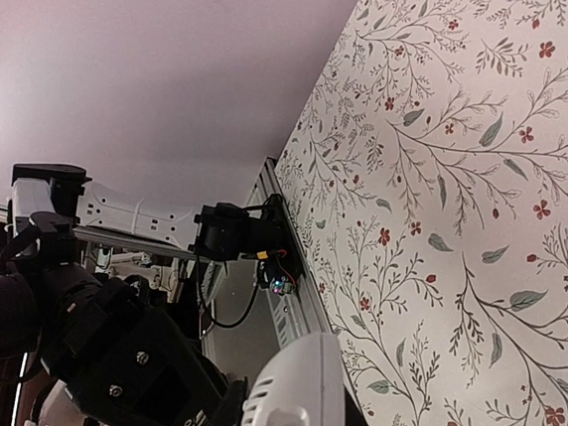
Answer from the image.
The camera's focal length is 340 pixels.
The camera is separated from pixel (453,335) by 24.8 centimeters.
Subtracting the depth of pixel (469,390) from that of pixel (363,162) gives 20.0 centimeters.
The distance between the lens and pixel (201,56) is 56.9 centimeters.
